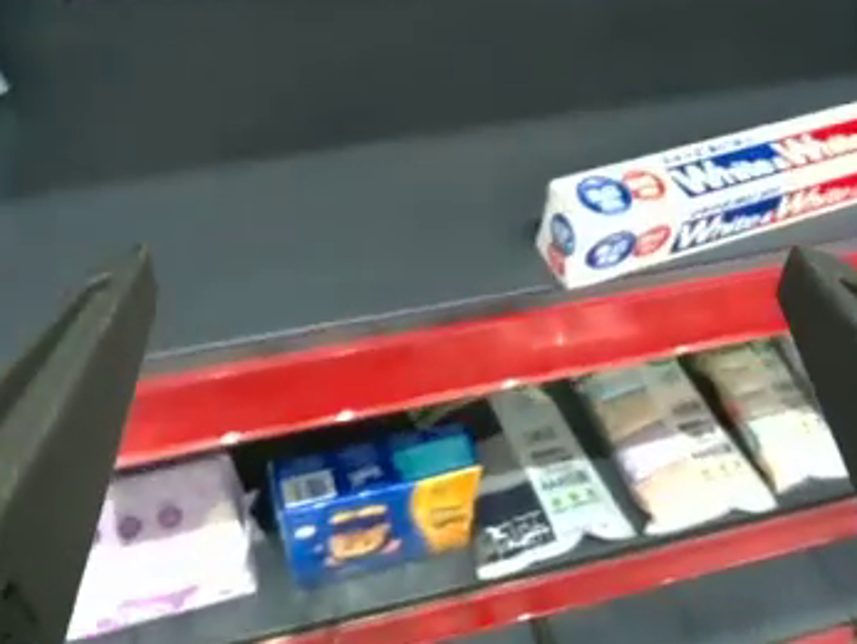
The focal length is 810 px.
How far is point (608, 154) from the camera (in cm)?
46.5
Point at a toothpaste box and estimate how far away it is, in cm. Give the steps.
Pixel: (669, 204)
Edges: (720, 137), (746, 233)
Apparent size = √((746 - 720)² + (233 - 137)²) = 99 px
Real size ≈ 5.1 cm
Distance from the camera = focal length · real size / apparent size = 810 · 5.1 / 99 = 41.7 cm
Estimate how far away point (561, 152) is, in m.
0.465
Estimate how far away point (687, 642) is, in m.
1.098
